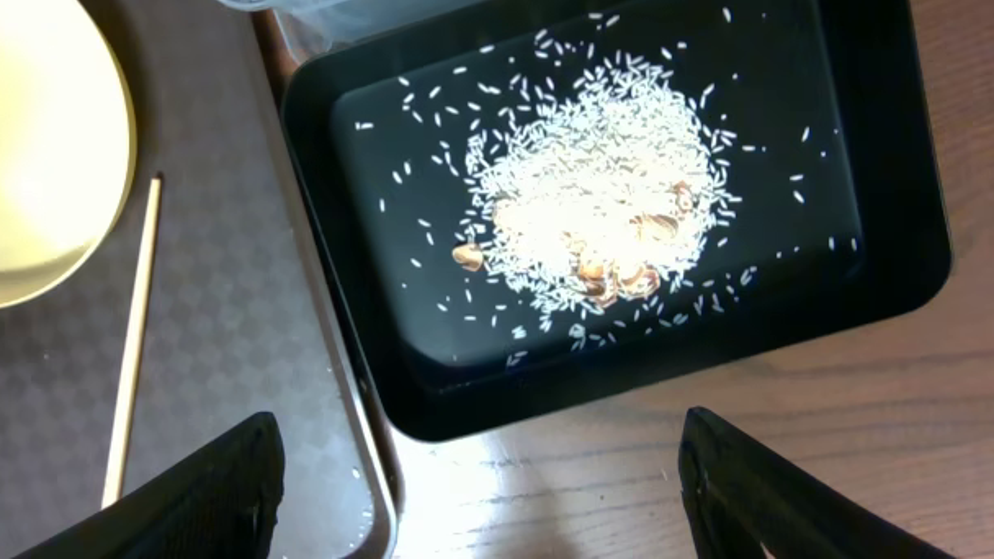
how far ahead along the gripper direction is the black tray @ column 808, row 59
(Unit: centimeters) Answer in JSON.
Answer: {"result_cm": 21.1}
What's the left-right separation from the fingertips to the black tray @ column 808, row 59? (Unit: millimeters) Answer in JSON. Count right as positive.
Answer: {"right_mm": 168}
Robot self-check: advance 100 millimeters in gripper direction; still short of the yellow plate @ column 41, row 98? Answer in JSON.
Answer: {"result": true}
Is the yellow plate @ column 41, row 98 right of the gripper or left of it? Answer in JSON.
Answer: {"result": "left"}
